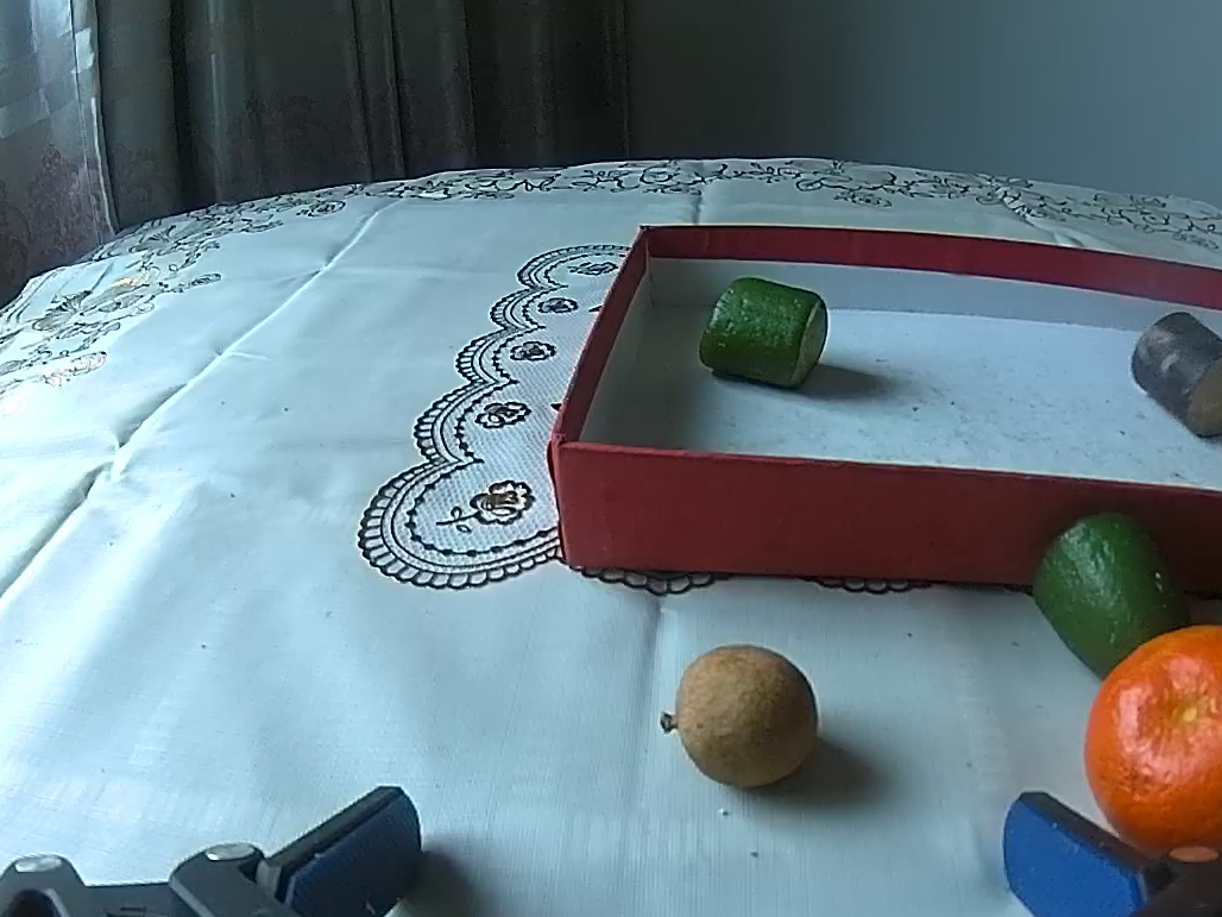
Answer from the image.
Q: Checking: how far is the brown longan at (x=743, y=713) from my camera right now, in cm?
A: Roughly 15.1 centimetres
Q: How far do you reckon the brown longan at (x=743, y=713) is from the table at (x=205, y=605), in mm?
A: Roughly 144 millimetres
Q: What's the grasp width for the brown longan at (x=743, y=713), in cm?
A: Roughly 2.5 centimetres
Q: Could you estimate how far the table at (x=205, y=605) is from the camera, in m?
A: Roughly 0.200 metres
